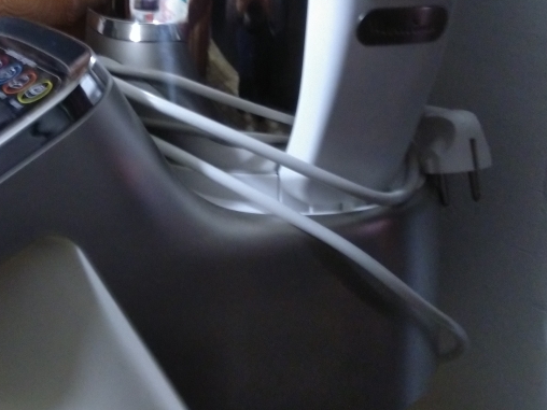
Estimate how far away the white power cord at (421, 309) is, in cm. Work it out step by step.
Opposite edges: (101, 61), (456, 323)
Actual size ≈ 25.5 cm
Apparent size = sqrt((456 - 101)^2 + (323 - 61)^2) = 441 px
Focal length ≈ 970 px
Distance from the camera = focal length * actual size / apparent size = 970 * 25.5 / 441 = 56.1 cm
